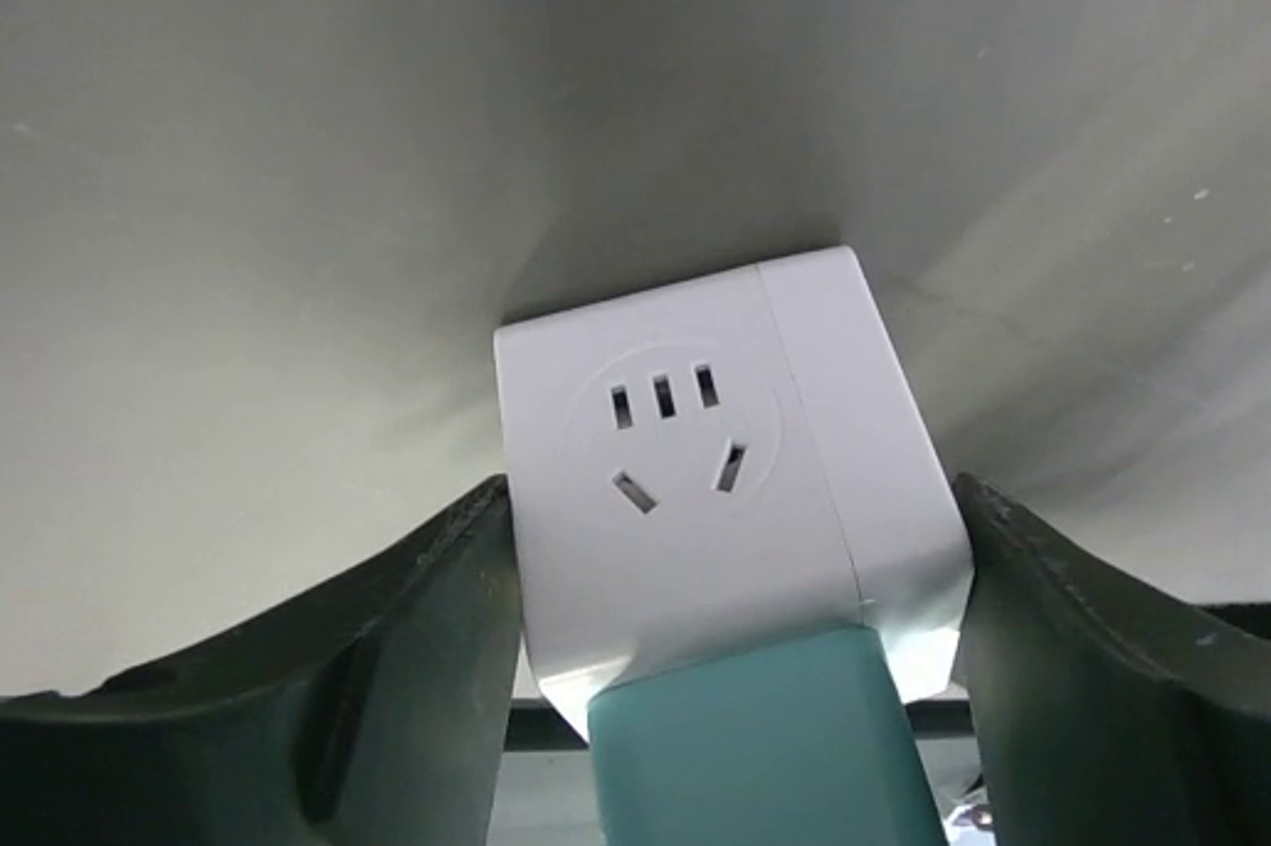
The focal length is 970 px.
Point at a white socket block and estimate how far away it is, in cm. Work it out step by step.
Location: (729, 479)
Opposite edges: (515, 514), (939, 466)
Apparent span = √((939 - 515)² + (514 - 466)²) = 427 px
Real span ≈ 5.6 cm
Distance = focal length × real span / apparent span = 970 × 5.6 / 427 = 12.7 cm
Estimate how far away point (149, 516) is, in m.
0.172
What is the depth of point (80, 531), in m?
0.170
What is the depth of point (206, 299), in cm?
13.5
